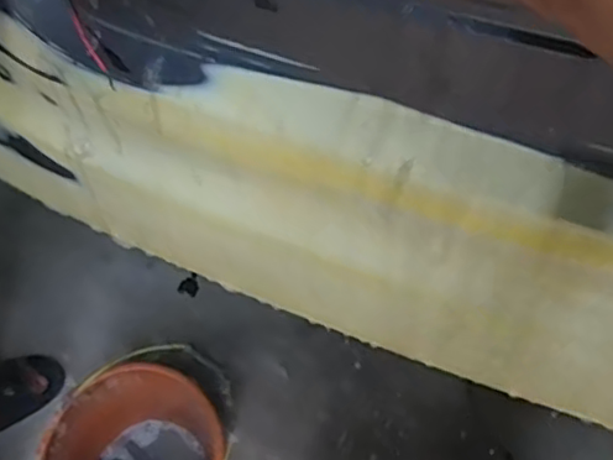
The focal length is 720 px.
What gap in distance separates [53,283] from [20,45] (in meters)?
0.993

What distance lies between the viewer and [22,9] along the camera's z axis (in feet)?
1.628

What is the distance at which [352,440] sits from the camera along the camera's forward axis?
124.7 cm

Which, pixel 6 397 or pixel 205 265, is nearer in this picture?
pixel 205 265

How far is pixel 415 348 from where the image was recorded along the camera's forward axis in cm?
61.8

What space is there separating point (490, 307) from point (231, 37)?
0.258 m

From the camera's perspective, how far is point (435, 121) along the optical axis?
0.445 m

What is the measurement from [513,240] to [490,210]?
0.028 metres

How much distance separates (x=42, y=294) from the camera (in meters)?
1.416

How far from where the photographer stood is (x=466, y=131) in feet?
1.443

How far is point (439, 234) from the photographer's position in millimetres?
486

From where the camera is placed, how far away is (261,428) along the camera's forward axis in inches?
49.76

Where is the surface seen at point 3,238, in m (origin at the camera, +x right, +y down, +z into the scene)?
(-0.628, 0.017, 1.455)

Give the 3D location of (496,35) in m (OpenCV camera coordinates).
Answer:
(0.101, -0.105, 0.396)

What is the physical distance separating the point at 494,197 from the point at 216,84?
0.193 meters

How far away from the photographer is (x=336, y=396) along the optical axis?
4.204 ft

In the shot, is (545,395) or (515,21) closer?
(515,21)

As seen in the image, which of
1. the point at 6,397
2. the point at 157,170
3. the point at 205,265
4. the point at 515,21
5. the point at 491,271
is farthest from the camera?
the point at 6,397

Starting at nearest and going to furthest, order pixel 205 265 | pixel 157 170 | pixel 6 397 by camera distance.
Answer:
1. pixel 157 170
2. pixel 205 265
3. pixel 6 397

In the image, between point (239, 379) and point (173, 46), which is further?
point (239, 379)

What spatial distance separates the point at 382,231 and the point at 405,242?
0.018 m

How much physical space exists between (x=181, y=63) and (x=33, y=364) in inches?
38.95

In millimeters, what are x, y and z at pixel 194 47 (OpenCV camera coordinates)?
(-74, -120, 473)
